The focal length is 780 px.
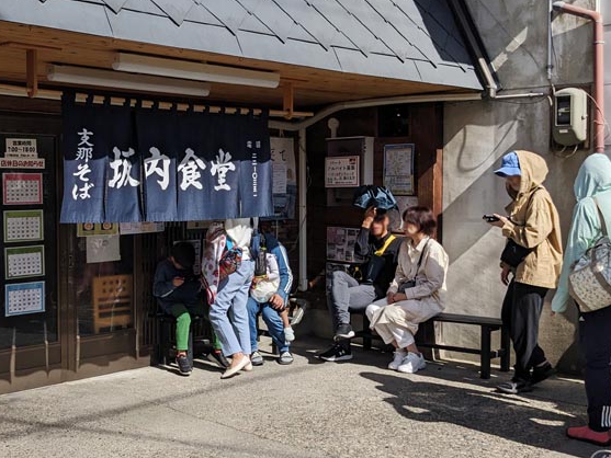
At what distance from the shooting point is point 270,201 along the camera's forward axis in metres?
8.51

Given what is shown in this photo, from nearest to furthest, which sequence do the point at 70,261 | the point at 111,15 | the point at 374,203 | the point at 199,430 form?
the point at 111,15 < the point at 199,430 < the point at 70,261 < the point at 374,203

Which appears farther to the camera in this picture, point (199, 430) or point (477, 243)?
point (477, 243)

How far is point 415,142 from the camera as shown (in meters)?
9.14

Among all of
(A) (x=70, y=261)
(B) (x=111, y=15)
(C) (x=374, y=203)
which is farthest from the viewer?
(C) (x=374, y=203)

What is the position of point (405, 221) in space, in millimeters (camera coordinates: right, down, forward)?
(1067, -78, 8573)

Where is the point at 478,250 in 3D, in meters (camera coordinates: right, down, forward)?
(1.90, 0.23, 8.85)

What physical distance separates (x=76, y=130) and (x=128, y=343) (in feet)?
8.59

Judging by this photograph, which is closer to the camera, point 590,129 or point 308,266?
point 590,129

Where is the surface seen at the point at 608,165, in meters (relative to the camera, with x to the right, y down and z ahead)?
(2.28, -0.48, 6.18)

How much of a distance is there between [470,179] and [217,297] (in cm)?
312

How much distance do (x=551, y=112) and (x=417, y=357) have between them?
9.54 feet

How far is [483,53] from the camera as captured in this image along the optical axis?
8810 millimetres

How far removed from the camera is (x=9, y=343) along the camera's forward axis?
7.16m

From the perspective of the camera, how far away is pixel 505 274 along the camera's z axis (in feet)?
26.6

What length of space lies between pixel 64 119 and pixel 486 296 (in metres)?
4.94

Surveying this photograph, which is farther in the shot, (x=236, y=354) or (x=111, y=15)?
(x=236, y=354)

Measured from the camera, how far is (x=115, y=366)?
8.12m

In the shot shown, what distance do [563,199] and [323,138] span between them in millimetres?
2999

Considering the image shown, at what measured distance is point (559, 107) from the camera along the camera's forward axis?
8130 mm

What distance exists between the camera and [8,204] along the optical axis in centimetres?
706

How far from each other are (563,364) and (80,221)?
16.9ft

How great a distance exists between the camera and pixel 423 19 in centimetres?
837
